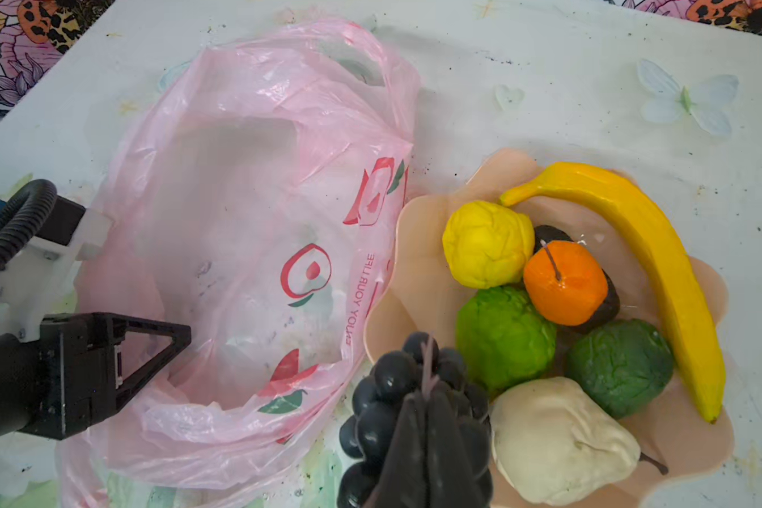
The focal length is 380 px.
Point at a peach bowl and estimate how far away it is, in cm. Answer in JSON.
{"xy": [422, 298], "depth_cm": 31.5}
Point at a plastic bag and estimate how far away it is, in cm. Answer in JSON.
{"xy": [252, 197], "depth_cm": 40.5}
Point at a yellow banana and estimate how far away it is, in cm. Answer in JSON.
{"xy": [585, 185], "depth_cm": 29.4}
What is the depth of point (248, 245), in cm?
38.2
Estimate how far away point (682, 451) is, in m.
0.243
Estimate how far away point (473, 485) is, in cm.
6.5
